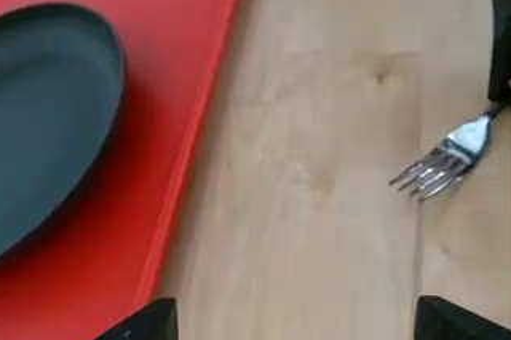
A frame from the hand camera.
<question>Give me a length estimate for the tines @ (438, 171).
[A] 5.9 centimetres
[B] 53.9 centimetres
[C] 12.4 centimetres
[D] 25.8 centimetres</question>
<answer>A</answer>
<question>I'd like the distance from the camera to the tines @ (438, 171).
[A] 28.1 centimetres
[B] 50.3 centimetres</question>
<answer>A</answer>
